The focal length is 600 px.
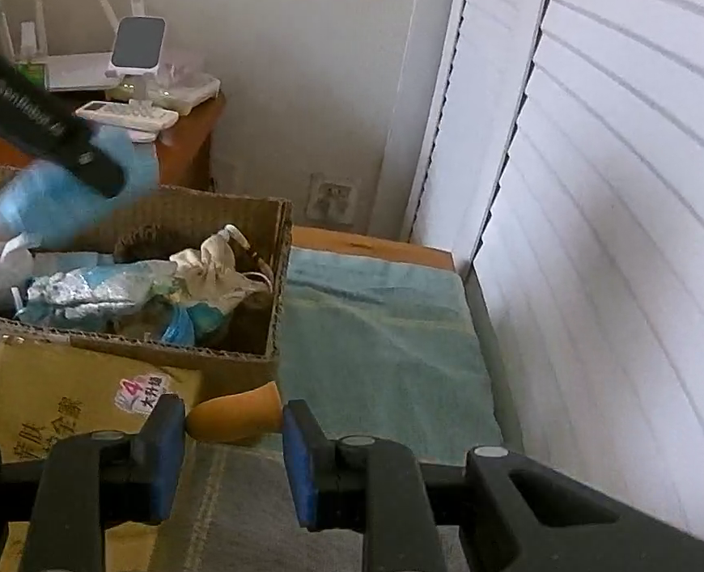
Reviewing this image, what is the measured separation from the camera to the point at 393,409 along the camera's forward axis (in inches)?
12.83

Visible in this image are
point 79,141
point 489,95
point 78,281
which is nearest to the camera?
point 79,141

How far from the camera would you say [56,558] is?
0.187 feet

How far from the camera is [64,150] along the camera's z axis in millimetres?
208

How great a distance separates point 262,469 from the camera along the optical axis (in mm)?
280

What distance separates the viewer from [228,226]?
358 mm

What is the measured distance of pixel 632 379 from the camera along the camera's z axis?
244mm

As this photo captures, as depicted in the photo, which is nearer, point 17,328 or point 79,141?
point 79,141

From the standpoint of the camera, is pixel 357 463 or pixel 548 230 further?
pixel 548 230

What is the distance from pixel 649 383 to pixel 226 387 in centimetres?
18.3

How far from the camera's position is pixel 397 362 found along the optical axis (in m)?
0.36

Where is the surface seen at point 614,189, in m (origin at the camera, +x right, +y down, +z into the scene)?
(0.135, -0.047, 0.283)

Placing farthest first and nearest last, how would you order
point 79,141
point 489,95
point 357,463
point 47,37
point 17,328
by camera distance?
point 47,37 > point 489,95 > point 17,328 > point 79,141 > point 357,463

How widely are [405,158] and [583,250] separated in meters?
0.70

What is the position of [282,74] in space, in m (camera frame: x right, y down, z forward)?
(-0.104, -0.339, 0.921)

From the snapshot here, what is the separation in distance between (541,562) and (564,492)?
2.0 cm

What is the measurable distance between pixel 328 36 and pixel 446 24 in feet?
0.60

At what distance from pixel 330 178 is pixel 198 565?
2.803 feet

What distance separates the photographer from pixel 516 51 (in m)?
0.43

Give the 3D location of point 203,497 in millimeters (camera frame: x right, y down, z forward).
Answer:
(-65, 98, 259)

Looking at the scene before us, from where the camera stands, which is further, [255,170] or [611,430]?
[255,170]

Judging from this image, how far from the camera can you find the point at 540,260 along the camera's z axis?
0.37 metres

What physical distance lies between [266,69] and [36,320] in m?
0.73
